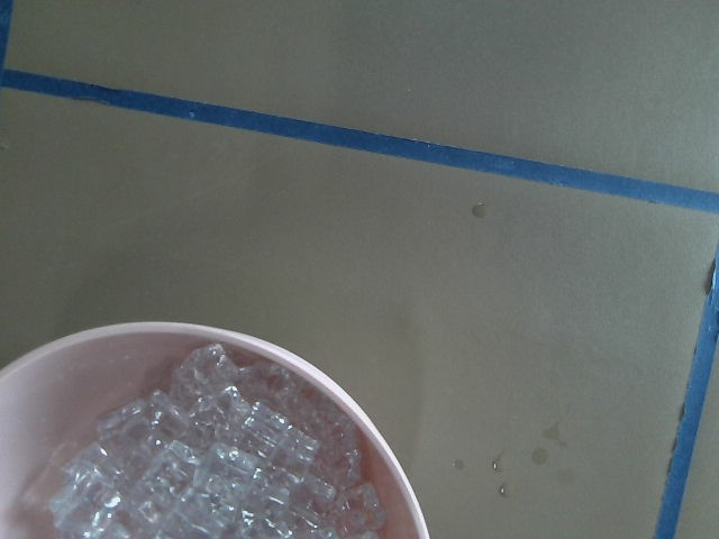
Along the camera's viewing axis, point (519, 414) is 10.9 inches out.
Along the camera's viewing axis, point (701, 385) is 10.7 inches out.
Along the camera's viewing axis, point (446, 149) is 10.8 inches out.
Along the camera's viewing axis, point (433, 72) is 10.7 inches out.
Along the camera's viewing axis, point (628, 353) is 10.7 inches out.
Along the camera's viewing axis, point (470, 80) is 10.7 inches out.
